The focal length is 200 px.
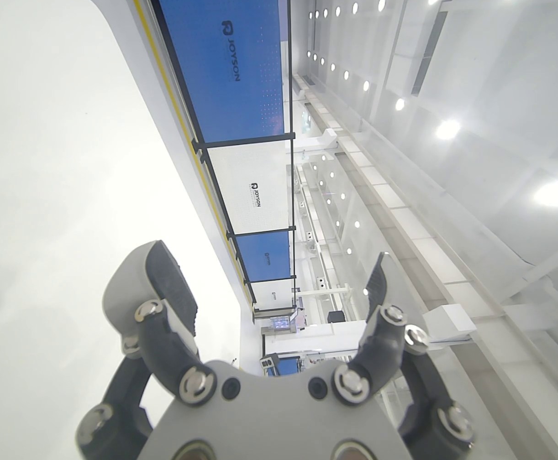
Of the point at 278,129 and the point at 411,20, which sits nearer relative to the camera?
the point at 278,129

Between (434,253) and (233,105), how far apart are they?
3.945m

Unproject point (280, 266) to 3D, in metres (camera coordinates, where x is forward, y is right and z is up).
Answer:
(2.797, 0.014, -0.516)

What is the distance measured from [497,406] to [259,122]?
4264mm

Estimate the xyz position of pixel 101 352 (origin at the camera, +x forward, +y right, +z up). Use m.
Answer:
(0.216, -0.197, -0.136)

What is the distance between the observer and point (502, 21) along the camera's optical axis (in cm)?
241.4

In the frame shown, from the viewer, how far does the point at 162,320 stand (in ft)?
0.239

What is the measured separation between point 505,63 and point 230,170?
3349 mm

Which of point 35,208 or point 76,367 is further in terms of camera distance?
point 76,367

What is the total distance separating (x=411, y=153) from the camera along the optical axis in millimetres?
3964

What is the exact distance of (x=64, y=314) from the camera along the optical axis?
179 mm

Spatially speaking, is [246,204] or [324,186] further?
[324,186]

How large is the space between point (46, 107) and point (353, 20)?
659.1cm

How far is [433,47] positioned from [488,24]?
2.424ft

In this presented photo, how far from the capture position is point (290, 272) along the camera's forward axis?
2905 mm

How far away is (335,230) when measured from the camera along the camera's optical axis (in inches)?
229.53

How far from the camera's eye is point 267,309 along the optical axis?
11.596ft

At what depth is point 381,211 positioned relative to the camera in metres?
4.765

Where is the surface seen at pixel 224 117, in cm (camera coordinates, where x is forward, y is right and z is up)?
(166.0, -44.3, 91.0)

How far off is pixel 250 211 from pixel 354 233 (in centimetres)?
380.0

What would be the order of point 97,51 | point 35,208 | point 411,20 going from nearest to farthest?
point 35,208
point 97,51
point 411,20

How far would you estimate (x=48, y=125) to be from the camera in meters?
0.176

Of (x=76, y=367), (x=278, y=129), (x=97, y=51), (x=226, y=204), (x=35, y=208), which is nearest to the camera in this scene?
(x=35, y=208)
